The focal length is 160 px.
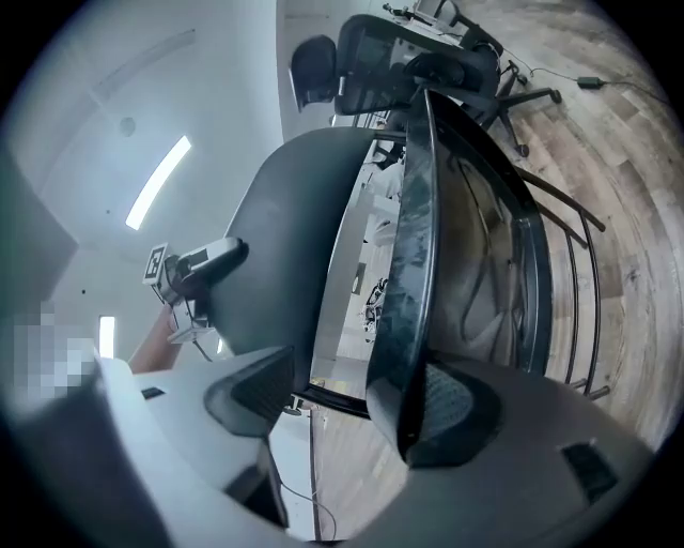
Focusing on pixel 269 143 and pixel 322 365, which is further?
pixel 269 143

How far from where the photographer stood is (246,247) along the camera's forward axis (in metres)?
0.219

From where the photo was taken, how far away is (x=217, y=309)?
0.666ft

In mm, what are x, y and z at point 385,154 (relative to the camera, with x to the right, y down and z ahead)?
(473, -1289, 1549)

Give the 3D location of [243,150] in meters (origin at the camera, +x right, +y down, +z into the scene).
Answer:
(-2.118, -2.534, 2.625)

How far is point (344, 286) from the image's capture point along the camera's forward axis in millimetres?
399

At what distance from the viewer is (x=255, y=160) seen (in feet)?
9.535

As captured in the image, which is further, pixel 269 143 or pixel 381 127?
pixel 269 143

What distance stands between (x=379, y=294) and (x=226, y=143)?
408.8 centimetres

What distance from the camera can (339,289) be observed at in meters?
0.385

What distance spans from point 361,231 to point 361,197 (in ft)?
0.335

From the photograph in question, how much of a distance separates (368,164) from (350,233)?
1.852m

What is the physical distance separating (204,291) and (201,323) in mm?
50

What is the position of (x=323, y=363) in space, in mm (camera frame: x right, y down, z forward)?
(-48, 226, 356)

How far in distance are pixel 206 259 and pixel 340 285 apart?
10.95 inches

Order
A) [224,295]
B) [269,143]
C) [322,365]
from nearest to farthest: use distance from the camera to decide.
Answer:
[224,295] → [322,365] → [269,143]

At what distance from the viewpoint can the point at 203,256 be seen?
196 mm

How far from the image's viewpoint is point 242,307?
0.200 m

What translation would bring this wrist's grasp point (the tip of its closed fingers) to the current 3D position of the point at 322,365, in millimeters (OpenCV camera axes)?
(-43, 178, 247)

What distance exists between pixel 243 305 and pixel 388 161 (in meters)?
2.058

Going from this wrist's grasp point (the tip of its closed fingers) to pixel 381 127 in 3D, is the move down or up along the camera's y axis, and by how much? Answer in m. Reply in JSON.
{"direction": "up", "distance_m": 1.623}

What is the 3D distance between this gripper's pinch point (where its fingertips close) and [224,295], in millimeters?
195

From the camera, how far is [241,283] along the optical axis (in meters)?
0.206

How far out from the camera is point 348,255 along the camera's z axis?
1.323ft

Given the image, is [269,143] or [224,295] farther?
[269,143]

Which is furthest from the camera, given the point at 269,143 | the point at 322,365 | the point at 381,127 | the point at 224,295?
the point at 269,143
